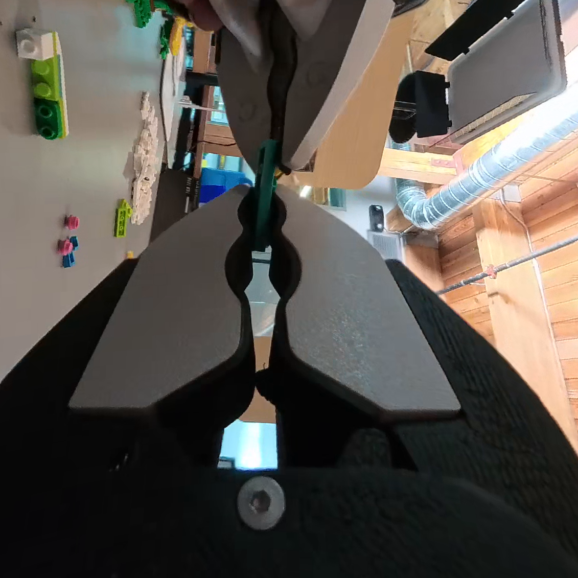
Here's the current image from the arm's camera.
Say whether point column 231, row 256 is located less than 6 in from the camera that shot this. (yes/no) yes
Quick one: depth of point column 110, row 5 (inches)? approx. 7.6 in
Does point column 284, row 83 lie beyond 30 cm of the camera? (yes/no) no
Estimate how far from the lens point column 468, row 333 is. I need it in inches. approx. 3.2 in
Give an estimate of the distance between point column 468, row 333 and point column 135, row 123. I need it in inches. approx. 12.5 in
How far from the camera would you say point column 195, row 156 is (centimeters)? approx. 201.1 cm
